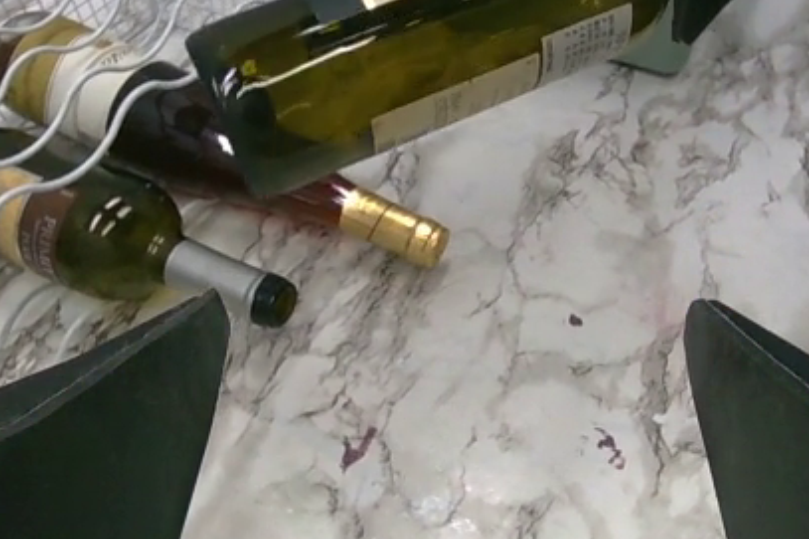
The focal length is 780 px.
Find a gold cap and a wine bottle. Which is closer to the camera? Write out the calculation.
Gold cap: pixel (374, 219), depth ≈ 47.0 cm
Wine bottle: pixel (326, 76), depth ≈ 29.2 cm
Compare the depths: 29.2 < 47.0
Closer: wine bottle
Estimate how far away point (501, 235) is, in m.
0.512
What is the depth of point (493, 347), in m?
0.455
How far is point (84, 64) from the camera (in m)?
0.486
